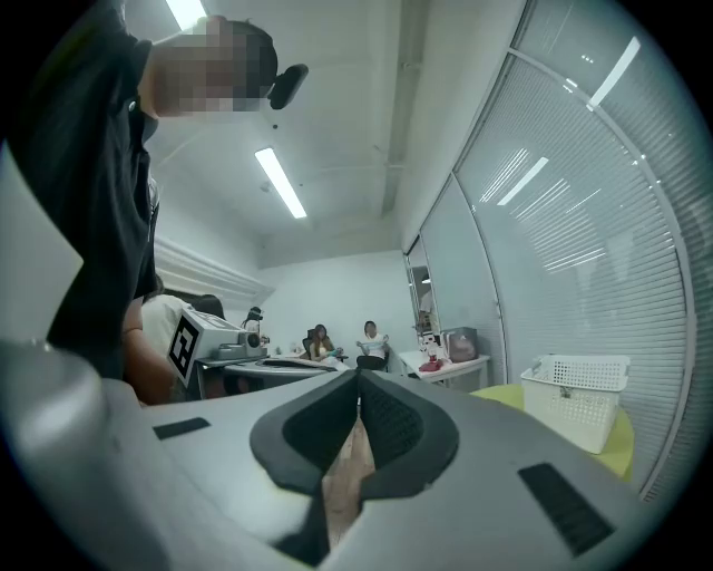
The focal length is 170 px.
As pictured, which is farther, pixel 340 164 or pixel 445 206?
pixel 340 164

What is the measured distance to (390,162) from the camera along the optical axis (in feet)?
7.476

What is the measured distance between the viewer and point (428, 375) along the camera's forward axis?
3.505 ft

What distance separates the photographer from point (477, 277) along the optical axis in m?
1.199

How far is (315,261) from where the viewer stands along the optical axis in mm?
3286

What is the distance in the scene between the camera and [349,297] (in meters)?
3.122

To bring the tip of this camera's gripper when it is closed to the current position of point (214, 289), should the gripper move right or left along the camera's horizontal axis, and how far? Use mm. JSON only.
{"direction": "left", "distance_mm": 2209}

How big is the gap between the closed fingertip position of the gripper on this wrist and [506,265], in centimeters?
127.0

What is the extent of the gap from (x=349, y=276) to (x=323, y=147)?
7.097 ft

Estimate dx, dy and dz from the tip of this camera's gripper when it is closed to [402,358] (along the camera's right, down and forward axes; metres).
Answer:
(0.460, 0.696, 1.504)

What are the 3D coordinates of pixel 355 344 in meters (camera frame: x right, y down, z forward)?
(-0.044, 1.065, 2.950)

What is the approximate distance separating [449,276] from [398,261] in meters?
1.623

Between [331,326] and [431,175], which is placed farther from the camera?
[331,326]

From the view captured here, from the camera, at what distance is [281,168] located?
4.765ft

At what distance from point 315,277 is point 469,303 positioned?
2.639 meters

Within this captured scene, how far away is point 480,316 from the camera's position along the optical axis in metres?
1.197

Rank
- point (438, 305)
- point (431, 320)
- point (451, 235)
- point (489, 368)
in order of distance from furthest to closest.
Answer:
point (431, 320)
point (438, 305)
point (451, 235)
point (489, 368)

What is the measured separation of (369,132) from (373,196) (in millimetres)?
1167

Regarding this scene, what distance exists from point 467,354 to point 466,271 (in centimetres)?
70.5

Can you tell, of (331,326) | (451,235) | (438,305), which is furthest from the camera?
(331,326)

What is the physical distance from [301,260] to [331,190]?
1479 millimetres

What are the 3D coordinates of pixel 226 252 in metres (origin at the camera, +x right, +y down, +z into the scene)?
(-2.244, -0.557, 2.416)

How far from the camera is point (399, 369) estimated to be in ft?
9.034

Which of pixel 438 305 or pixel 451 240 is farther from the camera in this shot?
pixel 438 305

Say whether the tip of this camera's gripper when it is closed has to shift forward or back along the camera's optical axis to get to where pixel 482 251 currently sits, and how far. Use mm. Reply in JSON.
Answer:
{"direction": "forward", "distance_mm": 978}

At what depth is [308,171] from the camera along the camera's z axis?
2.223m

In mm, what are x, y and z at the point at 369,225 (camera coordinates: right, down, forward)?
(229, -1246, 3409)
